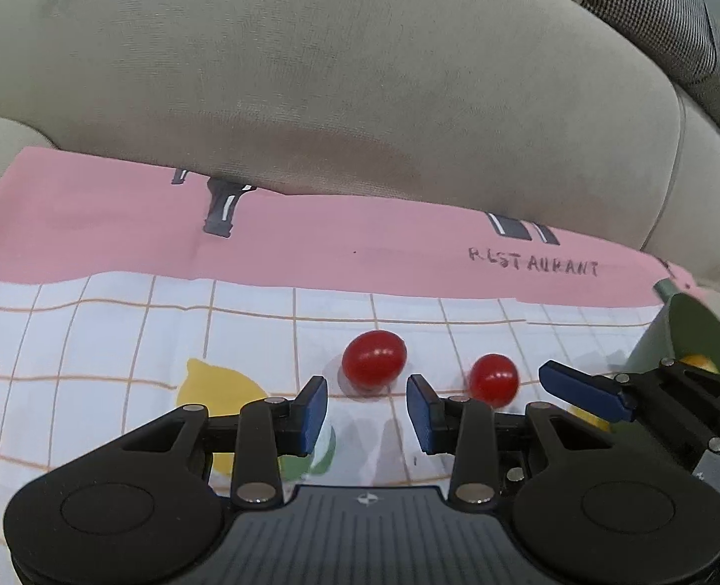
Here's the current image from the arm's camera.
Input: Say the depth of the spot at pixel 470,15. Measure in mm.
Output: 261
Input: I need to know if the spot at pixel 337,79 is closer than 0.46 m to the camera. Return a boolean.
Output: True
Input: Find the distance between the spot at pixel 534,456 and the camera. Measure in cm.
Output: 7.5
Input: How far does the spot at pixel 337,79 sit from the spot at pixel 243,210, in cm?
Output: 13.7
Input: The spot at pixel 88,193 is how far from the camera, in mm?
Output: 231
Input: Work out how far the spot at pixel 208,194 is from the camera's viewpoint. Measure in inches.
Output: 10.4
